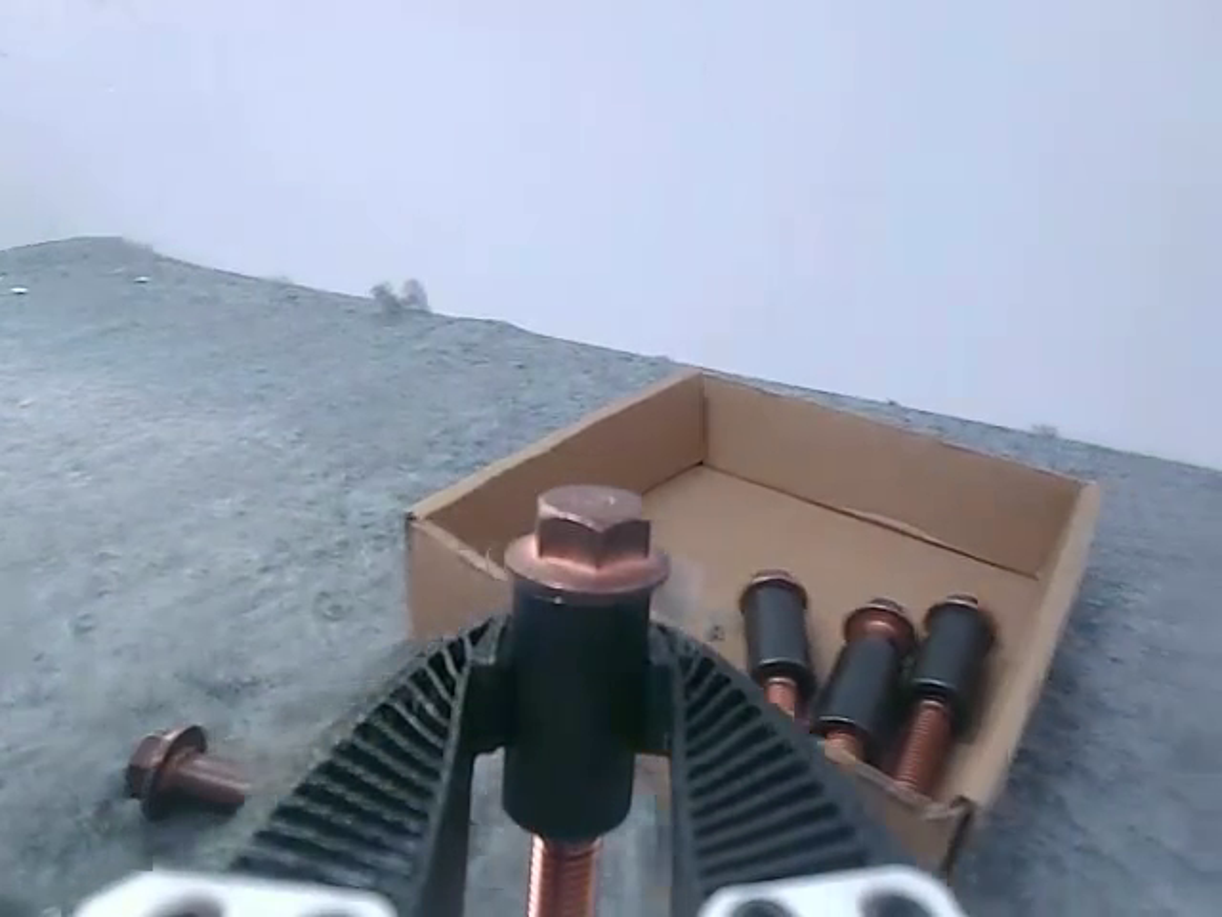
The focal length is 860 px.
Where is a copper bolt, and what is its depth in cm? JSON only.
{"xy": [172, 765], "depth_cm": 19.1}
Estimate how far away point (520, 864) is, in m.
0.18
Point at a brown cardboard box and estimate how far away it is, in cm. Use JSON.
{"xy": [757, 478], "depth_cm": 34.5}
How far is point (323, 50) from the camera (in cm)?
50.4
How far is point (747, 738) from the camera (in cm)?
9.4
